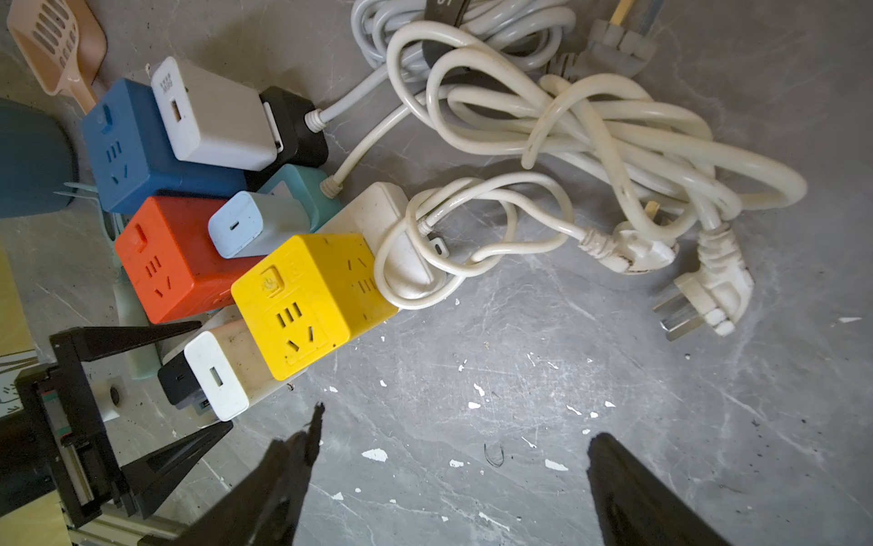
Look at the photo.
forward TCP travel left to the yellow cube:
7.5 cm
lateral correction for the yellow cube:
left
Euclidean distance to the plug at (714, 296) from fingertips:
15.3 cm
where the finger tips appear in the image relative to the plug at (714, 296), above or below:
below
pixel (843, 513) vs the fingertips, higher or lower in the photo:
lower
